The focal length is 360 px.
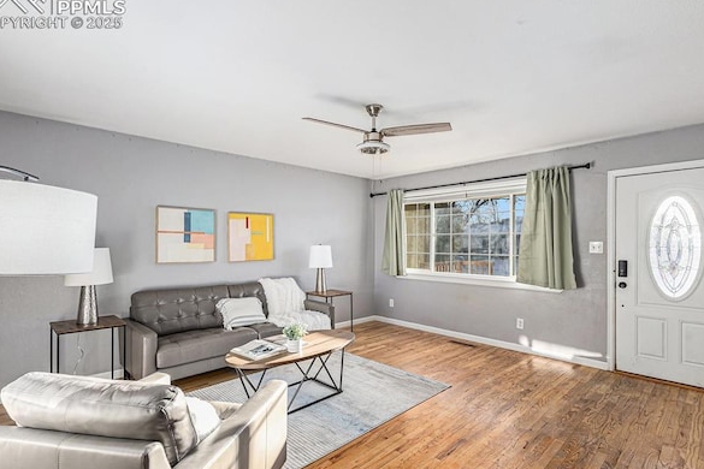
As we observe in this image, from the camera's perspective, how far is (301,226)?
213 inches

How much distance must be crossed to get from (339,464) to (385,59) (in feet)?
8.37

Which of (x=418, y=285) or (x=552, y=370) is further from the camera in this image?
(x=418, y=285)

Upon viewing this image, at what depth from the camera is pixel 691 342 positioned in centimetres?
334

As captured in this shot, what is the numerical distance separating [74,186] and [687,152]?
19.4 ft

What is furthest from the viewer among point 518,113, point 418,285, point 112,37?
point 418,285

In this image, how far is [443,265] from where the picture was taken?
18.1 feet

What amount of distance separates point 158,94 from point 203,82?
484 millimetres

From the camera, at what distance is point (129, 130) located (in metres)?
3.77

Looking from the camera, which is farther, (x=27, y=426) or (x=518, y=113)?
(x=518, y=113)

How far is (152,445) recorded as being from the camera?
1.17m

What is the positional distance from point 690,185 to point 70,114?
577 cm

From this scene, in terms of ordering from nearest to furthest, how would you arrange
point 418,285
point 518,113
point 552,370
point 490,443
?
point 490,443, point 518,113, point 552,370, point 418,285

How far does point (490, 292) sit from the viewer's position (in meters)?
4.84

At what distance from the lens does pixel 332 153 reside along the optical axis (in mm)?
4615

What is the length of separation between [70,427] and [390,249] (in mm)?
4999

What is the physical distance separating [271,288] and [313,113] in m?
2.40

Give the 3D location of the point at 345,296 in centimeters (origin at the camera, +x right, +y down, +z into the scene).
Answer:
(-9, 102, 588)

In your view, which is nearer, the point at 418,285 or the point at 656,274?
the point at 656,274

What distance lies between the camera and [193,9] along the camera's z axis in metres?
1.81

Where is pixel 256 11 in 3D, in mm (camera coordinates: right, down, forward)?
(-469, -1105, 1826)

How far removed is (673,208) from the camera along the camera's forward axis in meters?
3.48

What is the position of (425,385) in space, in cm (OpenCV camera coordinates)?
(71, 146, 343)
